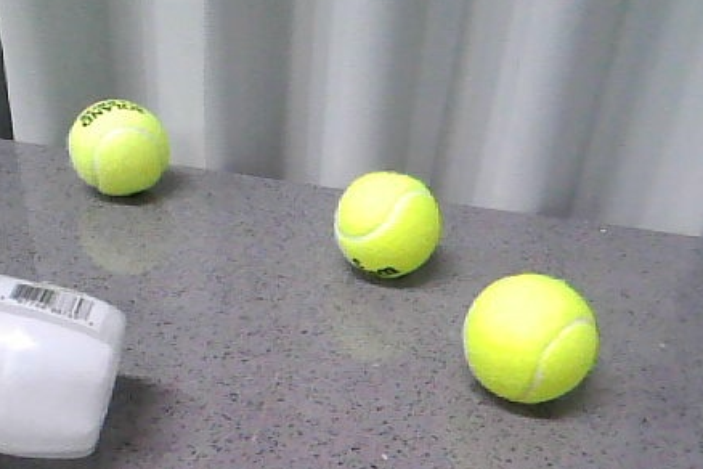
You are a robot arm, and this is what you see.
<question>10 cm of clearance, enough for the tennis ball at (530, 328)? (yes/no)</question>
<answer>Yes</answer>
